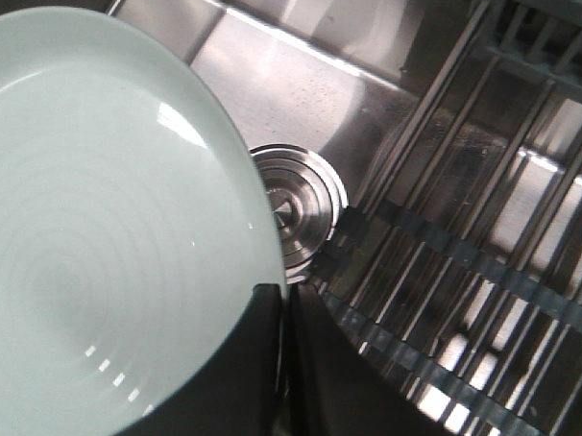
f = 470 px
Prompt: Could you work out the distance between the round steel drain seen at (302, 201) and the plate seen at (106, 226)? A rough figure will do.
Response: 30 centimeters

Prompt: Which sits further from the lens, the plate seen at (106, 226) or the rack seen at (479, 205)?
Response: the rack

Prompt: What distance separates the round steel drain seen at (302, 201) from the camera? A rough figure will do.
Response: 45 centimeters

